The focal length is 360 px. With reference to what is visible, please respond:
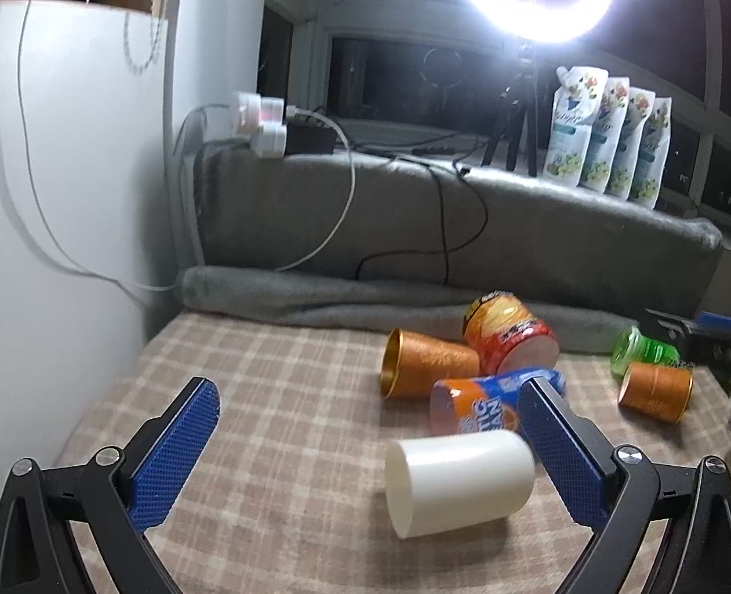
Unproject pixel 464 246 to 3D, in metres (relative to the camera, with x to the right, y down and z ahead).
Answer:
(0.117, -0.059, 0.410)

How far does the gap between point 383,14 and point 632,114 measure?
79.9 centimetres

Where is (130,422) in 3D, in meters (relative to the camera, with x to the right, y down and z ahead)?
(-0.218, 0.120, 0.266)

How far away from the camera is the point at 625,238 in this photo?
38.5 cm

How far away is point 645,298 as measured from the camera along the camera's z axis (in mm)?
421

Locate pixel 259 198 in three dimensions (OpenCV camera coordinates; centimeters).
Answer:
(-13.2, -12.1, 41.9)

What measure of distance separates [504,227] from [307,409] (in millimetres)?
301

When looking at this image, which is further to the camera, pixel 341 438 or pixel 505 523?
pixel 341 438

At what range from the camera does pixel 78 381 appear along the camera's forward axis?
0.291m

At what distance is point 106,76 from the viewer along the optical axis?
0.813ft

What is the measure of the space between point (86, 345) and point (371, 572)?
359 millimetres

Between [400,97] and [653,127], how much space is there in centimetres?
79.8

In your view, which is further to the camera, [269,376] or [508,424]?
[269,376]

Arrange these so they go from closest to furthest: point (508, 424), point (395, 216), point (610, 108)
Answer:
point (508, 424) < point (395, 216) < point (610, 108)

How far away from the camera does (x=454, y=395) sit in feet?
0.875

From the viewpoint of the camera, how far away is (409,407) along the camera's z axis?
332 millimetres

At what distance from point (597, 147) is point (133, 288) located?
76.1cm

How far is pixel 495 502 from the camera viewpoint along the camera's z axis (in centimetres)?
19.9

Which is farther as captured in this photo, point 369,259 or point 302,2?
point 302,2

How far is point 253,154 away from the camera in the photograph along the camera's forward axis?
0.394 meters

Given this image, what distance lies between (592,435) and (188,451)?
0.350 feet

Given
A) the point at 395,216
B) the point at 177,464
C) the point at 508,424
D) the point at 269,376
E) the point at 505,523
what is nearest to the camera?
the point at 177,464

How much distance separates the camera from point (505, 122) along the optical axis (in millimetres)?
416
